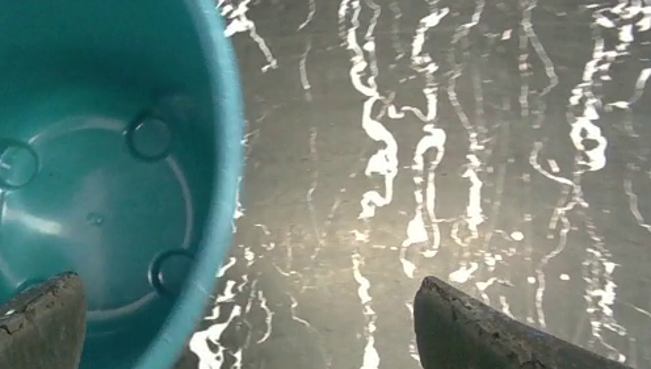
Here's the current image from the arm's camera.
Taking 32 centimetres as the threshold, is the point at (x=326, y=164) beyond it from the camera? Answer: yep
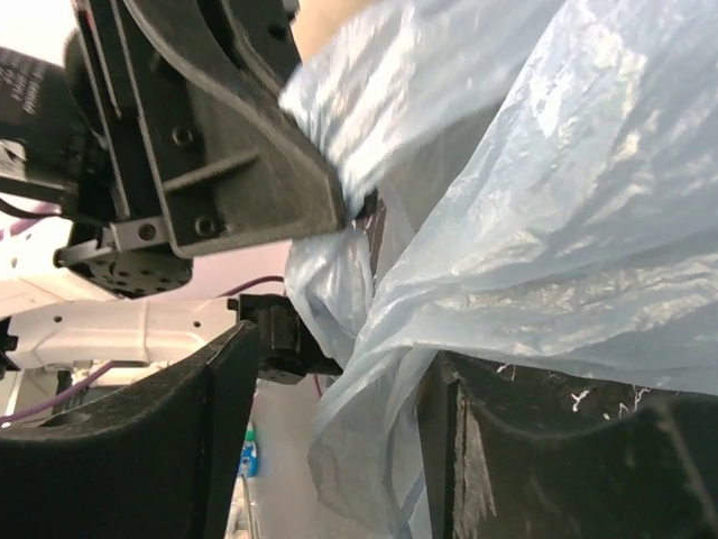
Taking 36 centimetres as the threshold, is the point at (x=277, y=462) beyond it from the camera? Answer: yep
